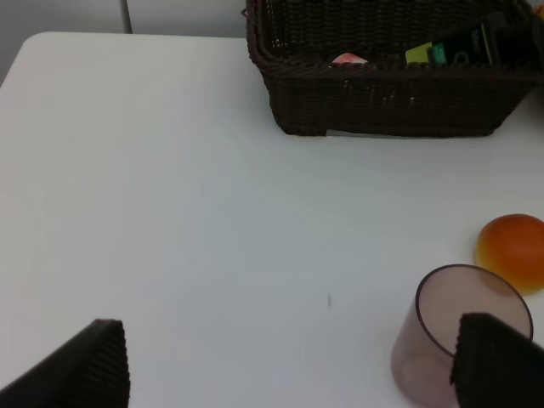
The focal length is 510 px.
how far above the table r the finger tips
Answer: 10 in
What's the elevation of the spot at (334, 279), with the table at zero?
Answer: 0 in
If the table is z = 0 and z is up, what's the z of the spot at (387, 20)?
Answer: 2 in
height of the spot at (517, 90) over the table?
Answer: 3 in
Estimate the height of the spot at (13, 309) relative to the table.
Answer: 0 in
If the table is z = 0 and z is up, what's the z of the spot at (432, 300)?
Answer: 3 in
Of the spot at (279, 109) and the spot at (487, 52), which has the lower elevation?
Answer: The spot at (279, 109)
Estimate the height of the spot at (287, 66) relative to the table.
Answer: 4 in
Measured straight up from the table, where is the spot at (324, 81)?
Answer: 3 in
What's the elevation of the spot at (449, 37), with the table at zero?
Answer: 4 in
